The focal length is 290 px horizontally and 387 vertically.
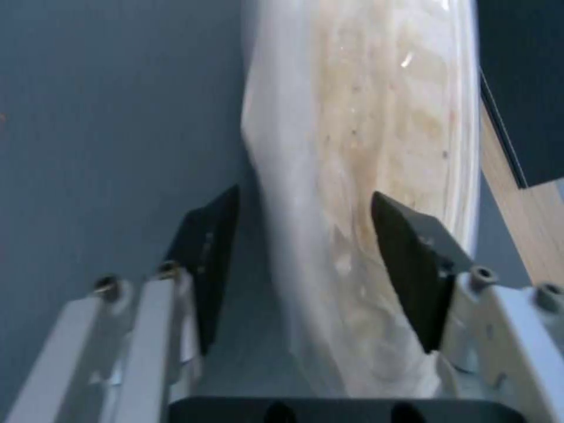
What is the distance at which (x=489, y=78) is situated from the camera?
335 mm

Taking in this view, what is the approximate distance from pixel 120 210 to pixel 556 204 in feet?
2.03

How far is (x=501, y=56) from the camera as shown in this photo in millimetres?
320

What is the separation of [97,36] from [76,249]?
0.06m

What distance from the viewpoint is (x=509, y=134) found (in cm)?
35.1

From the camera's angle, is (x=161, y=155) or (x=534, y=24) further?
(x=534, y=24)

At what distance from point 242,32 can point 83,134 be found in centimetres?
8.9

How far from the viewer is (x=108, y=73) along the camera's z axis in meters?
0.11

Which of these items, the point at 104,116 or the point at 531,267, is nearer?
the point at 104,116

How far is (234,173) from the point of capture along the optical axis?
0.14 metres

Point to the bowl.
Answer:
(364, 117)

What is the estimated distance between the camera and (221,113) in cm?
13.8

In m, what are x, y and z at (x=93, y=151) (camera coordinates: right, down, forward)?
(-0.070, -0.018, 0.106)

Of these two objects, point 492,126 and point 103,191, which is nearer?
point 103,191

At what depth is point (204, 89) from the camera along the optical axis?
0.444ft

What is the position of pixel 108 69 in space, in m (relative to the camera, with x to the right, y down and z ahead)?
(-0.069, -0.044, 0.113)

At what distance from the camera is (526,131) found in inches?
13.37
